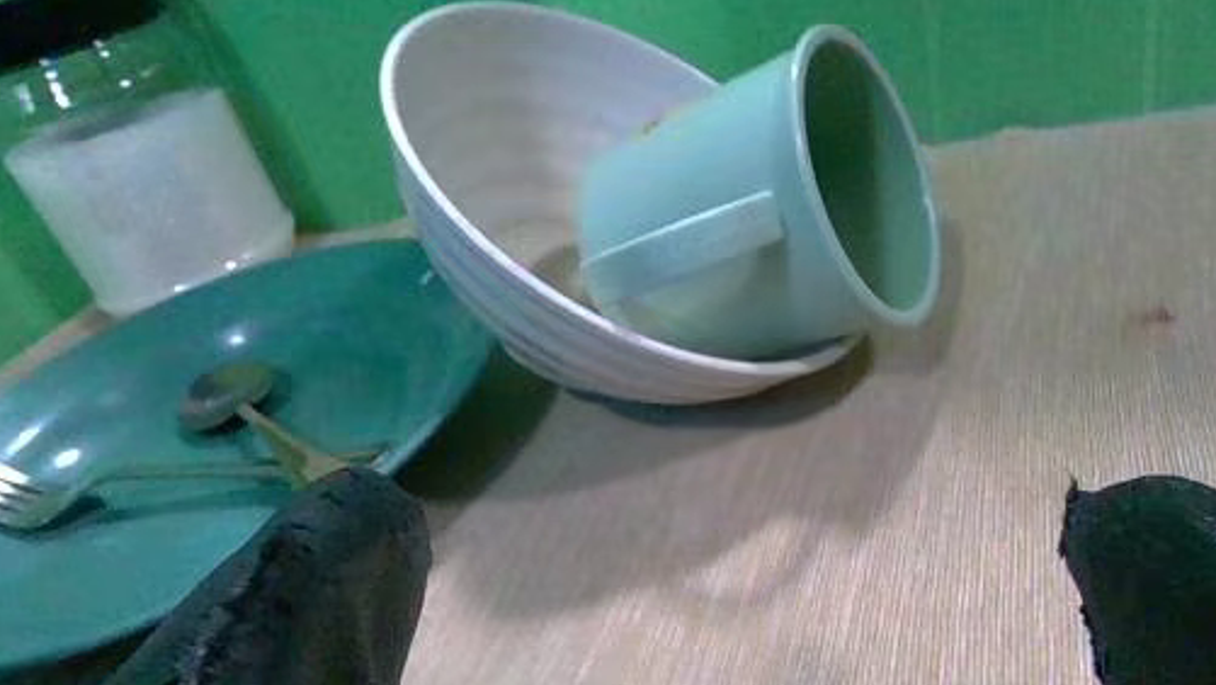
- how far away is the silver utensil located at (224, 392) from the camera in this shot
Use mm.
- 376 mm
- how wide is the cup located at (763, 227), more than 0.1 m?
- no
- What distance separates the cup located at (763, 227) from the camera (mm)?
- 243 mm
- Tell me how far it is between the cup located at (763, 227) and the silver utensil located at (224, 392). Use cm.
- 23.8 cm
